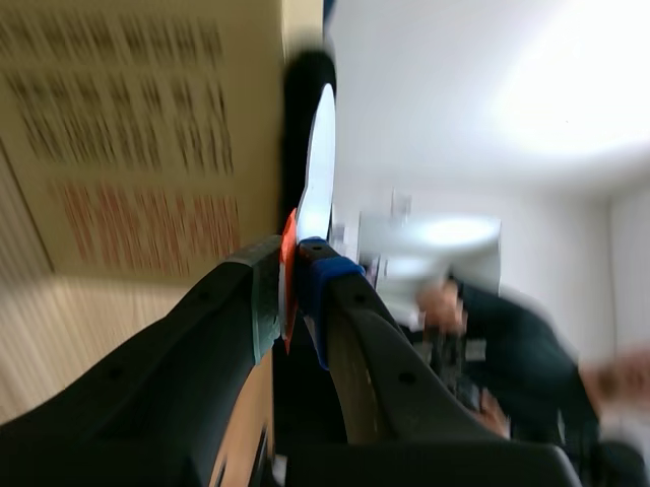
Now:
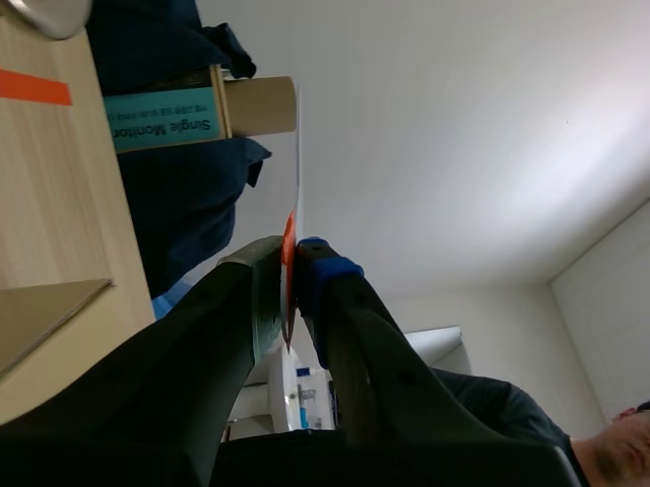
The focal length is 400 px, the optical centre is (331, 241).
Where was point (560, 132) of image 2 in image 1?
out of view
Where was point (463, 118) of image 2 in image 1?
out of view
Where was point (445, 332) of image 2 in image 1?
[483, 229]
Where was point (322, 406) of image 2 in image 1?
hidden
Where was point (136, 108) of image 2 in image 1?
out of view
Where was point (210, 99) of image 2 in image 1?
out of view
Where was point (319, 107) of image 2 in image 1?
out of view
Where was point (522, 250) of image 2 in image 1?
[595, 160]
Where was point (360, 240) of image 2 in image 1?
[427, 112]
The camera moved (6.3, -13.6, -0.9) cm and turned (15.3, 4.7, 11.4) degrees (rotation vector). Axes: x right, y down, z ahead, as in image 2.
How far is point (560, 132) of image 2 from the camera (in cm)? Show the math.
Same point in image 1: out of view, so can't triangulate
Depth ≈ 128.3 cm
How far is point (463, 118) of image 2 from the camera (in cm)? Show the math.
Same point in image 1: out of view, so can't triangulate
Depth ≈ 119.3 cm
